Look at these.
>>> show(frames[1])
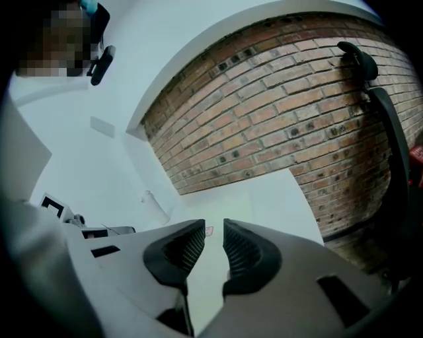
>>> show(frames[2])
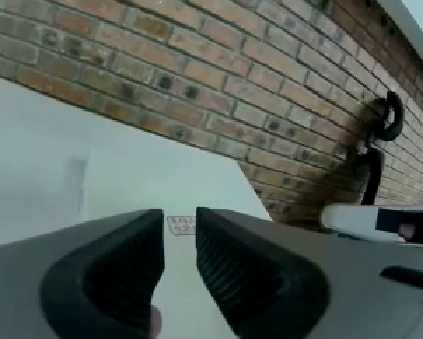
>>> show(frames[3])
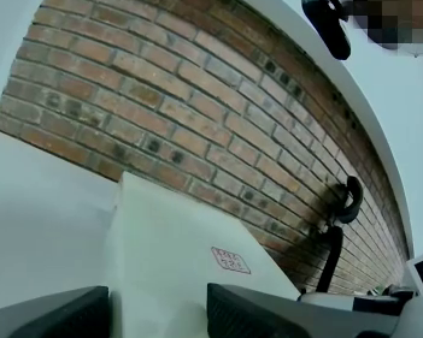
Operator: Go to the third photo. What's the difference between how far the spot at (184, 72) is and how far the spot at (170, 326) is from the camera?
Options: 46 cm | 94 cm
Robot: 46 cm
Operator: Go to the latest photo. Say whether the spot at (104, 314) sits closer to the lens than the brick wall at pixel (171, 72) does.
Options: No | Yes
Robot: Yes
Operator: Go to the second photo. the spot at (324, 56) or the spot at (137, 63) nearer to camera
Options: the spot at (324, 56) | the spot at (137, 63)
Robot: the spot at (137, 63)
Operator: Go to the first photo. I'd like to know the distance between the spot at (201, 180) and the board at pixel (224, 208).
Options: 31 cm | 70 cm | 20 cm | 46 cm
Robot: 31 cm
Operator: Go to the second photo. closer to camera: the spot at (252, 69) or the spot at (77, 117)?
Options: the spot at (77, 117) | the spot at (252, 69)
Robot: the spot at (77, 117)
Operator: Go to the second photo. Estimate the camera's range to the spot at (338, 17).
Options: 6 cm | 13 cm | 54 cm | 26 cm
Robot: 54 cm
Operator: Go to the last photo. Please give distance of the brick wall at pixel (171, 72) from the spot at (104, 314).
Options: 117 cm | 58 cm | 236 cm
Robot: 58 cm
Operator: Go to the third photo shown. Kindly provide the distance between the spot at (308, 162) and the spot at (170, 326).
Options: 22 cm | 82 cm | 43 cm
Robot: 82 cm
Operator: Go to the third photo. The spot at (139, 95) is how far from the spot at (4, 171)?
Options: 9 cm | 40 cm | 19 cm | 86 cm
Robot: 40 cm
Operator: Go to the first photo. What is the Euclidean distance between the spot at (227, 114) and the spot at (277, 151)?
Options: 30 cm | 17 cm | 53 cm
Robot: 30 cm
